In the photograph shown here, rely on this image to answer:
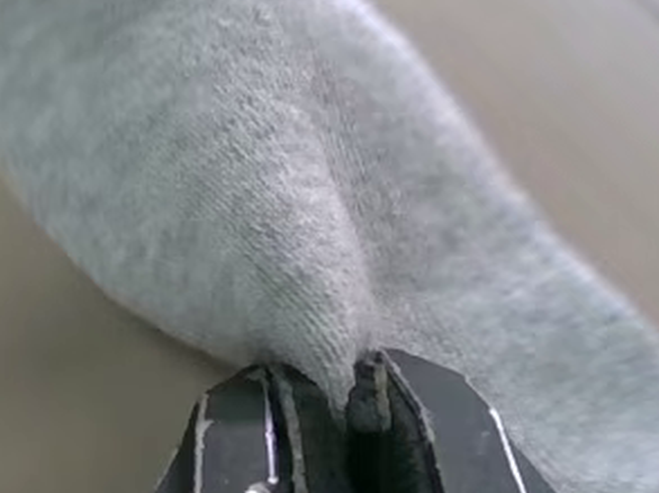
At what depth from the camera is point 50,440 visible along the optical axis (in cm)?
9.8

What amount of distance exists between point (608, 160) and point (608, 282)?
2.2 cm

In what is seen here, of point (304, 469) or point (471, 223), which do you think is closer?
point (304, 469)

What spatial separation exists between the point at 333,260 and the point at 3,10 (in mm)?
57

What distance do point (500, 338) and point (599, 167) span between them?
0.035 metres

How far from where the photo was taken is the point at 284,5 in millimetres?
120

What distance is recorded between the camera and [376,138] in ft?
0.385

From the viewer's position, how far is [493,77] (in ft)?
0.443

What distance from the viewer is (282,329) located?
0.310 ft

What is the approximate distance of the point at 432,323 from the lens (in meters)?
0.109

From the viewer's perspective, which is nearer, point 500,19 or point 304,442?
point 304,442

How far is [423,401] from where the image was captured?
0.081m

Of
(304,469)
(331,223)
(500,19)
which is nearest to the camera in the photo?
(304,469)

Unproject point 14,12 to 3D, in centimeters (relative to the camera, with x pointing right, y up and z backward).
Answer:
(-4.2, 3.1, -11.6)

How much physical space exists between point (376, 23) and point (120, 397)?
0.063 metres

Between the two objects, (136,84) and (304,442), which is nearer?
(304,442)

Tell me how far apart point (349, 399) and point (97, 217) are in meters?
0.039

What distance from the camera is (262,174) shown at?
0.335 feet

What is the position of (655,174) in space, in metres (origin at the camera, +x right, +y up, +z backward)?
(0.046, 0.010, -0.131)

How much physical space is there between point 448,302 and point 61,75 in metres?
0.057

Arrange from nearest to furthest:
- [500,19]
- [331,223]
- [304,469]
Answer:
[304,469]
[331,223]
[500,19]

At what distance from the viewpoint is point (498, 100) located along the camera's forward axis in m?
0.133

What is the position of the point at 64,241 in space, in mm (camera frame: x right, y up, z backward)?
(-33, 1, -108)
